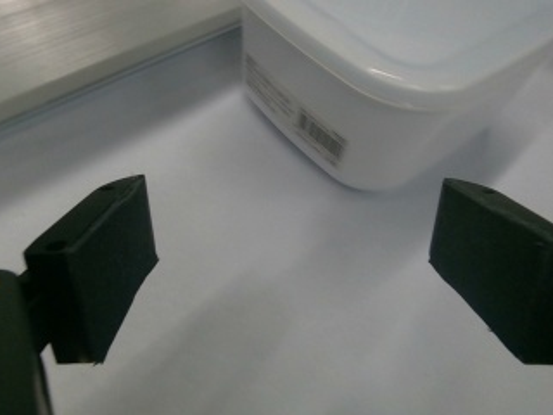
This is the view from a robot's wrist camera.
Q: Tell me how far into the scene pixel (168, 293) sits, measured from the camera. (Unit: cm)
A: around 13.9 cm
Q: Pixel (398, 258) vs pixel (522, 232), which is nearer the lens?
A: pixel (522, 232)
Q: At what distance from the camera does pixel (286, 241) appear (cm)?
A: around 15.6 cm
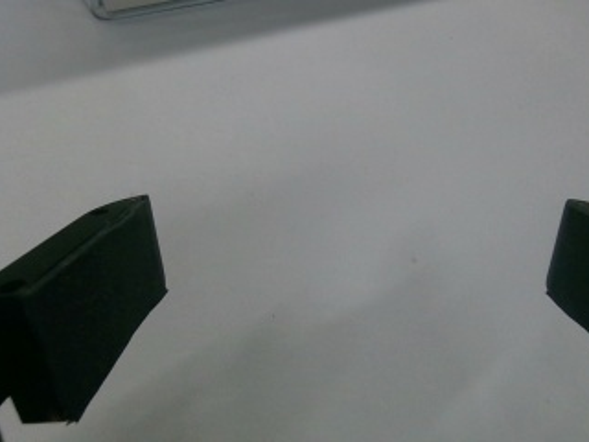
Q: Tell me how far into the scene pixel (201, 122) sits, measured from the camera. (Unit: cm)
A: around 19.0 cm
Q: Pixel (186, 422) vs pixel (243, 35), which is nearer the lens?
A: pixel (186, 422)
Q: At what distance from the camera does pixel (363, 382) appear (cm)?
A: around 12.5 cm
